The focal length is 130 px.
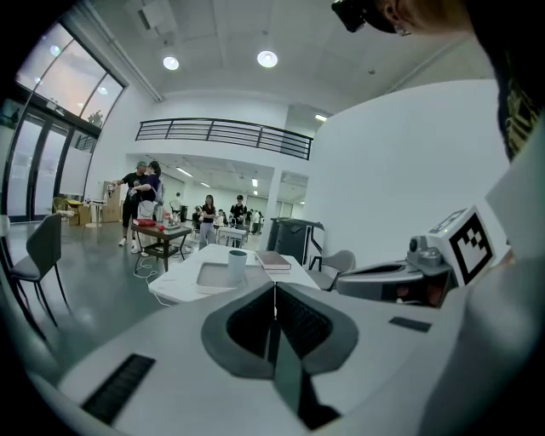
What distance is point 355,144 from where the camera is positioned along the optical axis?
156.6 cm

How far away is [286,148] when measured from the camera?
3484mm

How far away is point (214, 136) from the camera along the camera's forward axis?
3.315 metres

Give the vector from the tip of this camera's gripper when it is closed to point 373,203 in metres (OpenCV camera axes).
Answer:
(1.093, -0.232, 1.093)

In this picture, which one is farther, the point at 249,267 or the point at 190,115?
the point at 190,115

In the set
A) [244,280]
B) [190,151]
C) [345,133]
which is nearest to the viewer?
[244,280]

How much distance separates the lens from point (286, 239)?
180.3 cm

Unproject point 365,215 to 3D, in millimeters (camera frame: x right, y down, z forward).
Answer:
(1063, -49, 1296)

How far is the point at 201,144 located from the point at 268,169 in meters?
2.168

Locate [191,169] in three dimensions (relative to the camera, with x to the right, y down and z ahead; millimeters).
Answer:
(-3481, -2136, 4722)

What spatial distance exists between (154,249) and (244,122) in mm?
3988

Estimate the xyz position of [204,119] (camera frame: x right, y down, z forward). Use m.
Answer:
(-2.181, -3.183, 3.210)

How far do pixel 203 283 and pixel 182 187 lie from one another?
296.44 inches

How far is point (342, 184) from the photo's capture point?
71.70 inches

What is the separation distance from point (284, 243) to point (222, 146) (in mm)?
3219

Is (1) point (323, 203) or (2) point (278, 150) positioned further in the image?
(2) point (278, 150)

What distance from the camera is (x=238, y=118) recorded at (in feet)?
11.098

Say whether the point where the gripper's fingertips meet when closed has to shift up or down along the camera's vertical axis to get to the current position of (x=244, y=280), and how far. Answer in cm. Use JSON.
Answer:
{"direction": "down", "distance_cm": 21.8}

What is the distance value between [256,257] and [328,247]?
4.932ft

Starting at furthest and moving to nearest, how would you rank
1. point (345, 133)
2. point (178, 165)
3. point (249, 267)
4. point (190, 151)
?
point (178, 165) > point (190, 151) > point (345, 133) > point (249, 267)

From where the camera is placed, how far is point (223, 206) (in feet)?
21.746

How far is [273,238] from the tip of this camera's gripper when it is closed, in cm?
252.2

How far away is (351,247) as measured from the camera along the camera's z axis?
1.435 metres

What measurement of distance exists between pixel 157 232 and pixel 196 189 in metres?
5.953

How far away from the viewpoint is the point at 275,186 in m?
3.347

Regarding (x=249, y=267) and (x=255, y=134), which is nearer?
(x=249, y=267)

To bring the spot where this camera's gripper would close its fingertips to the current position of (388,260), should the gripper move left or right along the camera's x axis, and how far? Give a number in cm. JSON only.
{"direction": "right", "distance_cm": 102.8}
